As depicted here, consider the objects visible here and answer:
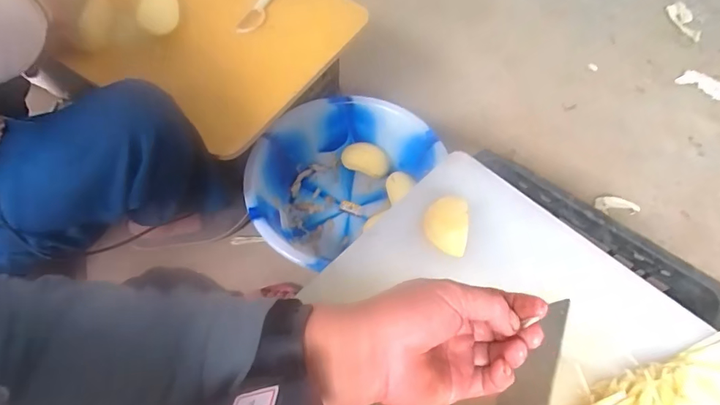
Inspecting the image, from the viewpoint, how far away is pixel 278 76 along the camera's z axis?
82.5 centimetres

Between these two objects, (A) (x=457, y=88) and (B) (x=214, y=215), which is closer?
(B) (x=214, y=215)

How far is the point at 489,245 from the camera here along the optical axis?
1.966ft

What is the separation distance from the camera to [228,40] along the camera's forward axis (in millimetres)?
799

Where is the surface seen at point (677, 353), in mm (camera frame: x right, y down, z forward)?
(363, 173, 509)

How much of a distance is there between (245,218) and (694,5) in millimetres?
1412

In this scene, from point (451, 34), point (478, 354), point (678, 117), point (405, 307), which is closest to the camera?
point (405, 307)

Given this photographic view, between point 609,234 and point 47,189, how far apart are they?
2.350 feet

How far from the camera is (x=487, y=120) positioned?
104.3 cm

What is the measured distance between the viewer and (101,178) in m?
0.516

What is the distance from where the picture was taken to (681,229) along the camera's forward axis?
0.904 metres

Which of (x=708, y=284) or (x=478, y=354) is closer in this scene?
(x=478, y=354)

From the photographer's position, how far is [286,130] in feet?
2.885

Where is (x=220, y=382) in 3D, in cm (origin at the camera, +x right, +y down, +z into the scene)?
(-7.3, 9.4, 23.3)

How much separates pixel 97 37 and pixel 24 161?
0.315 metres

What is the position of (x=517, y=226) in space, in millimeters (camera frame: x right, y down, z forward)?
(213, 32, 602)

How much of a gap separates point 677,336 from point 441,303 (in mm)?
437

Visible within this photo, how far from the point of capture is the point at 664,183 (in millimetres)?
963

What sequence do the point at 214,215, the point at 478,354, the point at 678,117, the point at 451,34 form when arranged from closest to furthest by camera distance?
the point at 478,354 < the point at 214,215 < the point at 678,117 < the point at 451,34

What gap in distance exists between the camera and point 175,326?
255 mm

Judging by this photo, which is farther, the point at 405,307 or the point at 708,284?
the point at 708,284

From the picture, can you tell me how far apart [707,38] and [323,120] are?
43.76 inches

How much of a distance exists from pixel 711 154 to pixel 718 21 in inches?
20.48
